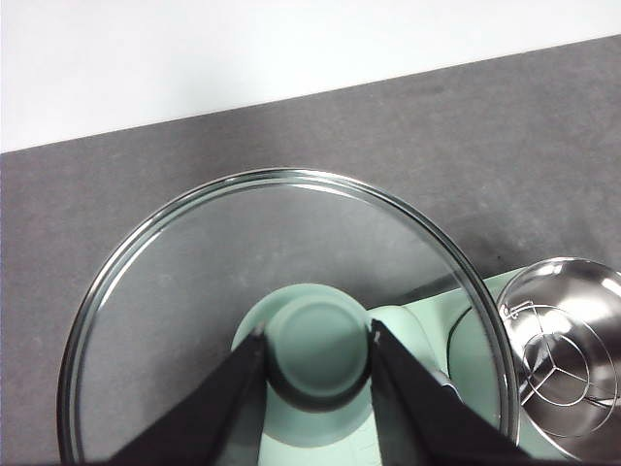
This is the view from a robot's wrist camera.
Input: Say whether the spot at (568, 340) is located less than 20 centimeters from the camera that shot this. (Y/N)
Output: N
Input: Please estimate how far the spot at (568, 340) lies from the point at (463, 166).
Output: approx. 24.5 centimeters
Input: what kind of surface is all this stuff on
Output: a dark grey tabletop
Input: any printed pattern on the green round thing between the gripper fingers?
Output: No, it's plain green with no print visible.
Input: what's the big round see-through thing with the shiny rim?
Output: It's a clear lid, like one for a pot or pan.
